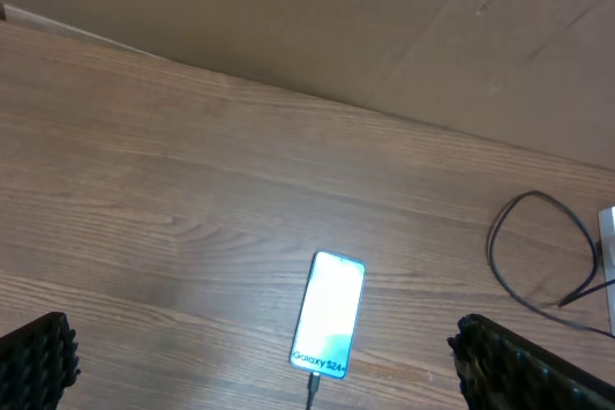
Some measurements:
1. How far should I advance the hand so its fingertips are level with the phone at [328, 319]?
The phone at [328, 319] is 12.4 in ahead.
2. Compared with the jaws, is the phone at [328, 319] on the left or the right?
From what I can see, right.
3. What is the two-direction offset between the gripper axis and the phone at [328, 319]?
Shift 3.8 in to the right and 11.5 in down.
